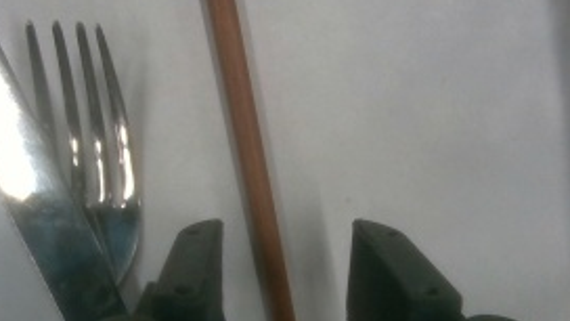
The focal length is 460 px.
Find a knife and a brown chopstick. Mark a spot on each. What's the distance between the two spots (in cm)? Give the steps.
Knife: pixel (28, 202), depth ≈ 10.4 cm
Brown chopstick: pixel (254, 215), depth ≈ 12.0 cm
Offset in the image plane ≈ 5.2 cm
Depth offset = 12.0 − 10.4 = 1.6 cm
Straight-line distance = √(offset in the image plane² + depth offset²) = √(5.2² + 1.6²) = 5.4 cm
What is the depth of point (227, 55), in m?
0.12
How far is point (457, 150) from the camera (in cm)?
12.4
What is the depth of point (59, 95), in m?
0.12
